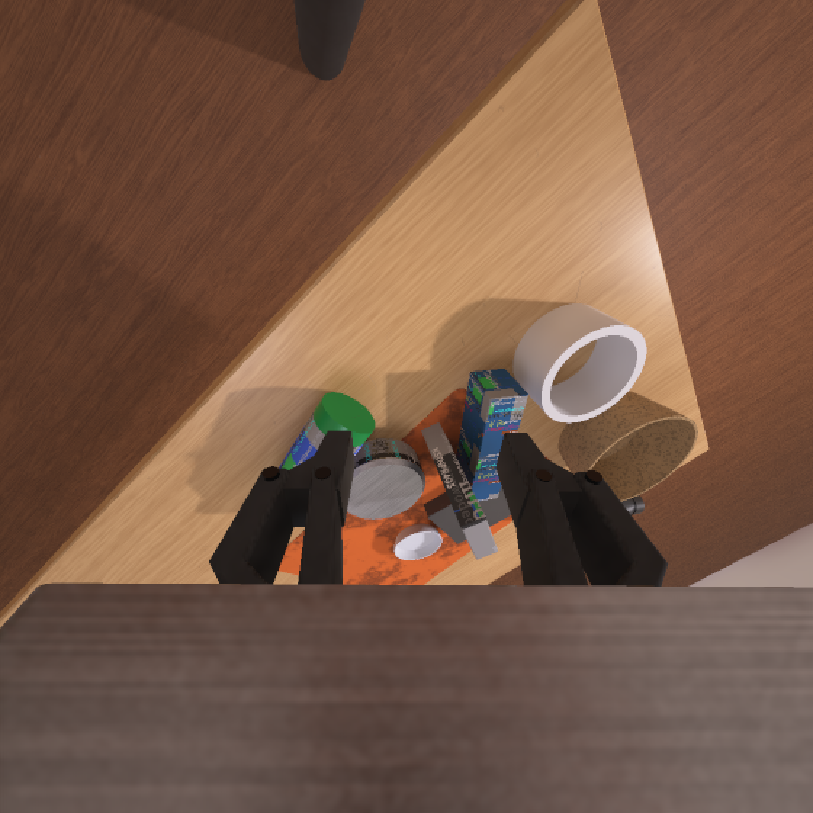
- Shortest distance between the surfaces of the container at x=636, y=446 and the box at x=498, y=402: 85 millimeters
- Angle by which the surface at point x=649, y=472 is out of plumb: 8 deg
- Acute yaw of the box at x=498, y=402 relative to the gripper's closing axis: 90 deg
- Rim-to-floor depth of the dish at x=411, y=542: 12 millimeters
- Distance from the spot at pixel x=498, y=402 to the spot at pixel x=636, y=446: 251 millimeters
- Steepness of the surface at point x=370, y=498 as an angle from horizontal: 0 deg
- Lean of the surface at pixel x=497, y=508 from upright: 90 deg
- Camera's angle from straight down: 38 deg
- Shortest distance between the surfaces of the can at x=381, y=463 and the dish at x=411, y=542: 72 millimeters
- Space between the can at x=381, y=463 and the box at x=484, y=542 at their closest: 14 millimeters
